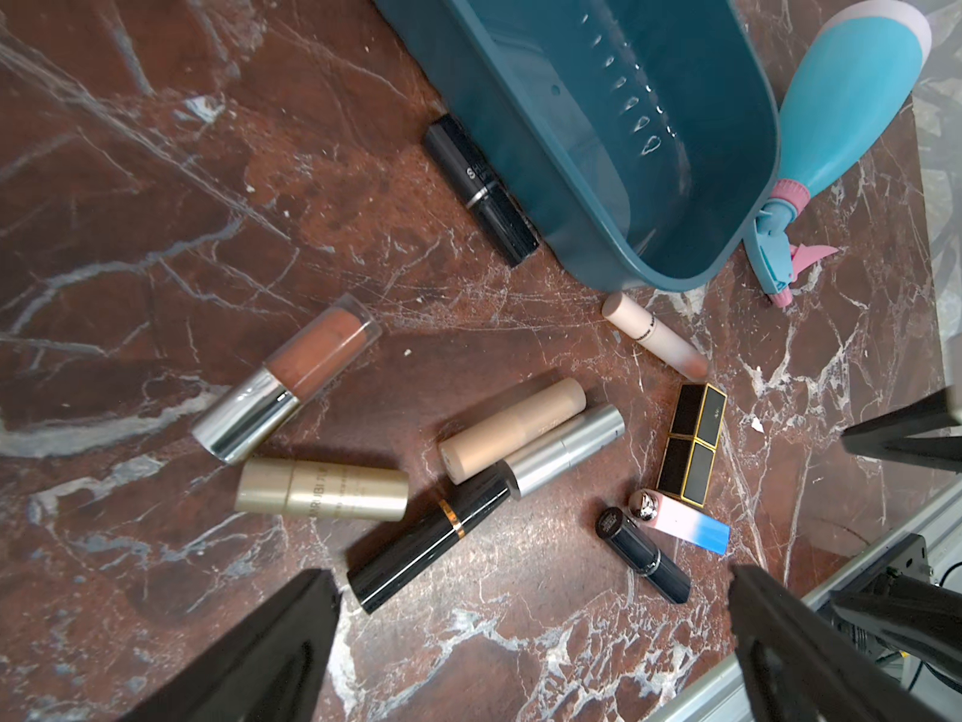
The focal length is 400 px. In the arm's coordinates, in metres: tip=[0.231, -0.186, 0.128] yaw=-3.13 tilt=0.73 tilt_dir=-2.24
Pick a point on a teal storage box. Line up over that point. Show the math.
Teal storage box: at (611, 126)
Going straight down, the gripper lands at: (410, 487)
Offset right in the picture ~ 0.125 m
Offset up in the picture ~ 0.208 m
Picture right, in the arm's axes = (cos(yaw), sin(yaw)) = (cos(-3.13), sin(-3.13)) = (-1.000, -0.012)
Picture up, in the arm's axes = (-sin(yaw), cos(yaw)) = (0.012, -1.000)
Move = offset right * picture right + offset up * picture up = 0.125 * (-1.000, -0.012) + 0.208 * (0.012, -1.000) = (-0.123, -0.209) m
Goal = tip + move = (0.231, -0.186) + (-0.123, -0.209) = (0.108, -0.395) m
Length of the move = sqrt((-0.123)**2 + (-0.209)**2) = 0.243 m
Already lined up (within 0.02 m)? 0.243 >= 0.02, so no
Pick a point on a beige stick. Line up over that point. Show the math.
Beige stick: at (513, 427)
Going straight down, the gripper lands at: (410, 487)
Offset right in the picture ~ 0.047 m
Offset up in the picture ~ 0.026 m
Picture right, in the arm's axes = (cos(yaw), sin(yaw)) = (cos(-3.13), sin(-3.13)) = (-1.000, -0.012)
Picture up, in the arm's axes = (-sin(yaw), cos(yaw)) = (0.012, -1.000)
Move = offset right * picture right + offset up * picture up = 0.047 * (-1.000, -0.012) + 0.026 * (0.012, -1.000) = (-0.047, -0.027) m
Goal = tip + move = (0.231, -0.186) + (-0.047, -0.027) = (0.184, -0.213) m
Length of the move = sqrt((-0.047)**2 + (-0.027)**2) = 0.054 m
Already lined up (within 0.02 m)? 0.054 >= 0.02, so no
